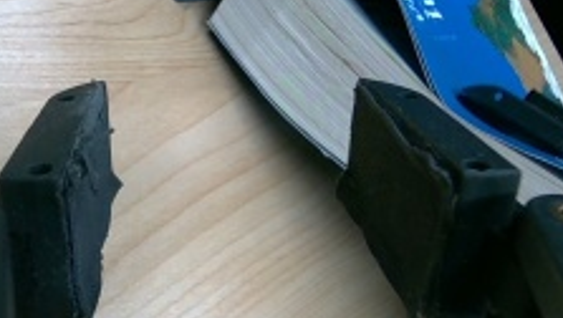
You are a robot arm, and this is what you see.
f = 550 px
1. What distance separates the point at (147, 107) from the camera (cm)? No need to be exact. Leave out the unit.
18
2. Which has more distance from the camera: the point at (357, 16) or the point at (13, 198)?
point at (357, 16)
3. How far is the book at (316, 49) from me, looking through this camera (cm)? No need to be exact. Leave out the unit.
20
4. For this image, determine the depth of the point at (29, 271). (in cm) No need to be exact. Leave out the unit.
8
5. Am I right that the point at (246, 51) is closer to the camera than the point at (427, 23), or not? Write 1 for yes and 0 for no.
1
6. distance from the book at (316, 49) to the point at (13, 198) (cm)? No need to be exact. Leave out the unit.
15
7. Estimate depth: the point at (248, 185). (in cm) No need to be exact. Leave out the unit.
20
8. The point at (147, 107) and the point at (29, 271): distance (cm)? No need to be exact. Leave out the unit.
11
